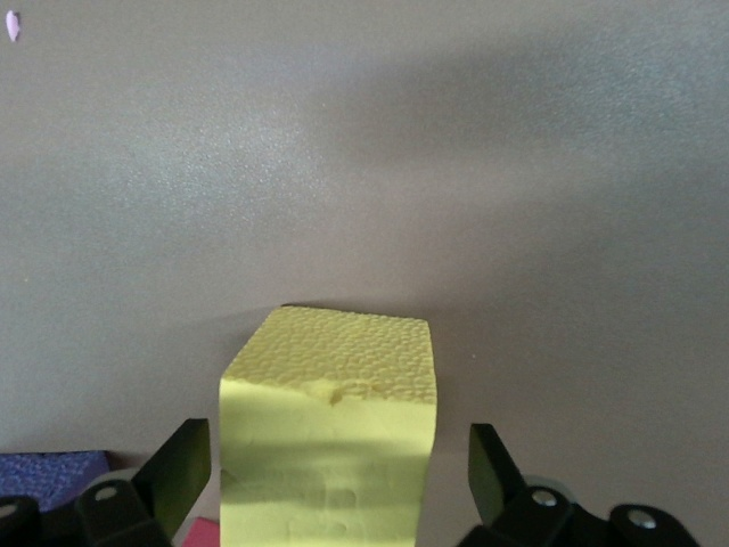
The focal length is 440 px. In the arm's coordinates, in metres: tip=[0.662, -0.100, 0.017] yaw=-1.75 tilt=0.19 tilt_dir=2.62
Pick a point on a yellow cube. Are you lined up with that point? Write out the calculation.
Yellow cube: at (330, 445)
Spot straight below the gripper: (340, 445)
Error right in the picture ≈ 0.002 m
Error up in the picture ≈ 0.028 m
Picture right, in the arm's axes = (cos(yaw), sin(yaw)) = (cos(-1.75), sin(-1.75)) = (-0.178, -0.984)
Picture up, in the arm's axes = (-sin(yaw), cos(yaw)) = (0.984, -0.178)
Move = error right × picture right + error up × picture up = 0.002 × (-0.178, -0.984) + 0.028 × (0.984, -0.178) = (0.027, -0.007) m
Goal = tip + move = (0.662, -0.100) + (0.027, -0.007) = (0.689, -0.107) m
Distance to move = √(0.027² + (-0.007)²) = 0.028 m
Lined up (within 0.02 m)? 0.028 ≥ 0.02, so no
